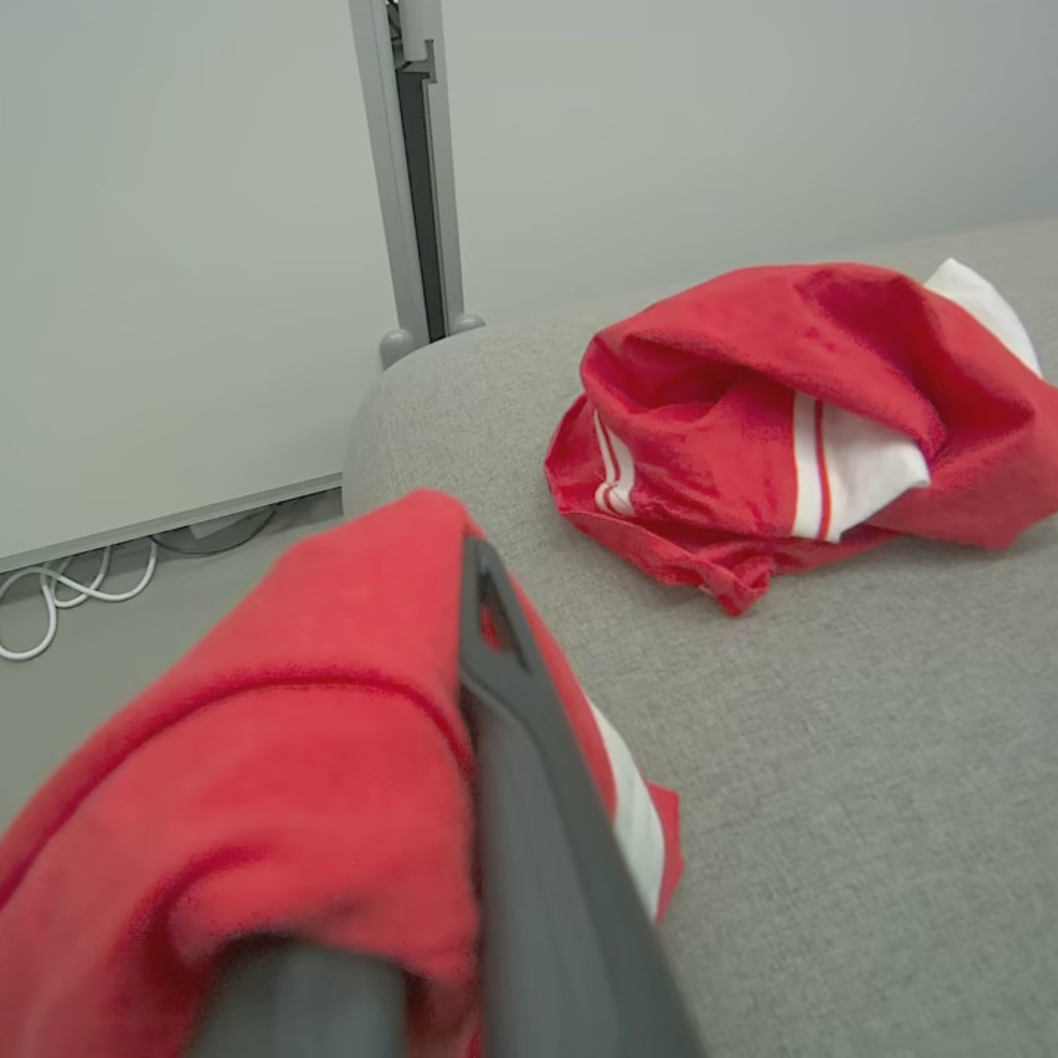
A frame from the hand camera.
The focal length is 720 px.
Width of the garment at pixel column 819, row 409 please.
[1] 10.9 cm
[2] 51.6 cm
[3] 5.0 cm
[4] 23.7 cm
[1]
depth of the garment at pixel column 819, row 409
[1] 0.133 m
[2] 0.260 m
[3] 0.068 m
[2]
